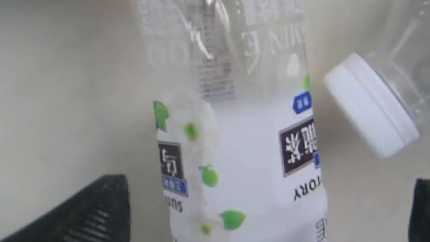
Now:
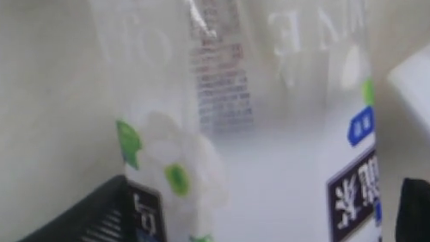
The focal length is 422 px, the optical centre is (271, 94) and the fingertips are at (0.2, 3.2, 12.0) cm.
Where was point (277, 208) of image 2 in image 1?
[249, 146]
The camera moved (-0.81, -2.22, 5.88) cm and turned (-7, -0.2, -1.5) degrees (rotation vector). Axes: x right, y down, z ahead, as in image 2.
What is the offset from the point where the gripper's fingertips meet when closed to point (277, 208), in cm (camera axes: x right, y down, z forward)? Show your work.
Match in image 1: (249, 146)
Lens distortion: small
Without the rotation = (249, 146) rotated by (7, 0.2, 1.5) degrees = (250, 94)
Disparity in y = 94 - 208 = -114 px
Pixels from centre = 94 - 94 = 0 px
Depth = (focal length × move down - pixels from centre × move ahead) / disparity = (422 × (-2.22) - 0 × 5.88) / (-114) = (-936.84 - 0) / (-114) = -936.84 / (-114) = 8.2 cm
Right of the camera = (x - centre x) × depth / focal length = (277 - 271) × 8.2 / 422 = 0.1 cm
Down from the camera = (y - centre y) × depth / focal length = (208 - 94) × 8.2 / 422 = 2.2 cm
From the fingertips = (right, down, depth) - fingertips = (0.1, 2.2, 8.2) - (0.2, 3.2, 12.0) = (-0.1, -1.0, -3.8) cm
Would the fingertips close on that exact spot? no
